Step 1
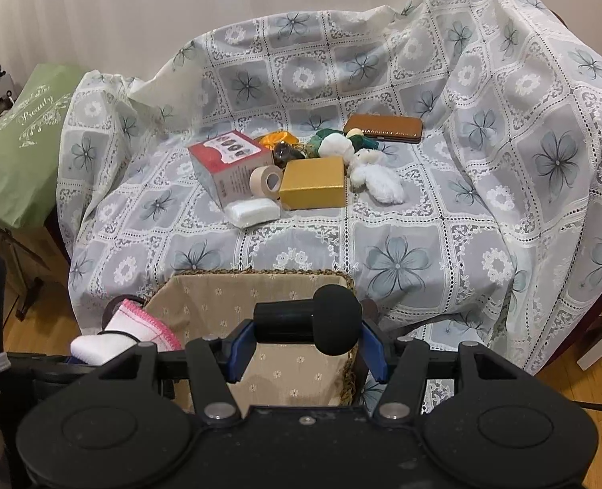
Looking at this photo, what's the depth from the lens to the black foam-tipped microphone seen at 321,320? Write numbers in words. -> thirteen centimetres
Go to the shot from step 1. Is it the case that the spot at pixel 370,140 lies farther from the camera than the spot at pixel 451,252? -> yes
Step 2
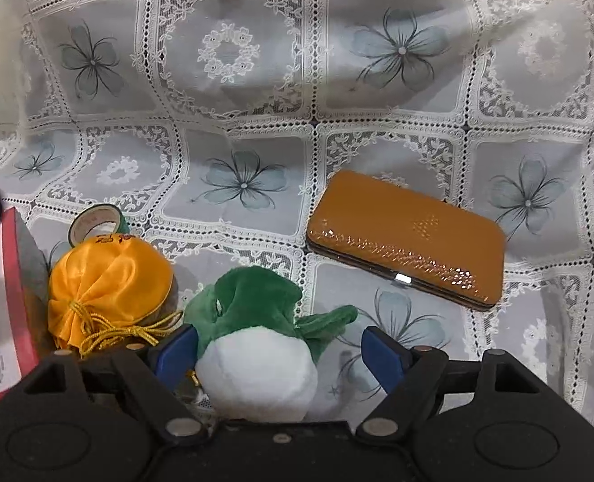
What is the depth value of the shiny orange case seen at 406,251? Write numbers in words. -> twenty-three centimetres
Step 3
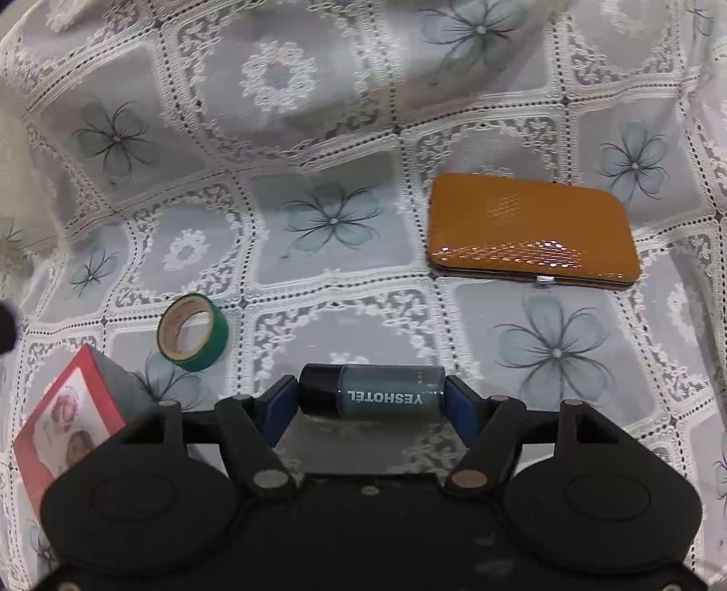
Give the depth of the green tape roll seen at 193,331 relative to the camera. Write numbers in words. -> twenty-one centimetres
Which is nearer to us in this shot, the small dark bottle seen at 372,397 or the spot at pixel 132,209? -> the small dark bottle seen at 372,397
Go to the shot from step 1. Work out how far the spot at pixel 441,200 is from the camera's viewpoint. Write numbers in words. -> thirty-seven centimetres
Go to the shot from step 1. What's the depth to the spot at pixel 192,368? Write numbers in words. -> eight centimetres
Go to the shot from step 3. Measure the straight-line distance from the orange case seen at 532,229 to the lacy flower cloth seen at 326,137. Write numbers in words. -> fourteen centimetres
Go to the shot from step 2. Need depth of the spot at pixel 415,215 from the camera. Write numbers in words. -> twenty-five centimetres
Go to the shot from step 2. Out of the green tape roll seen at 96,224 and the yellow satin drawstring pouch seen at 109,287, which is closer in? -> the yellow satin drawstring pouch
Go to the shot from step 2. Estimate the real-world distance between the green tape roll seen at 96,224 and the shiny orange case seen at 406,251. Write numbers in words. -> twenty-four centimetres
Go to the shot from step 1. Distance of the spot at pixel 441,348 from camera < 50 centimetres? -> yes
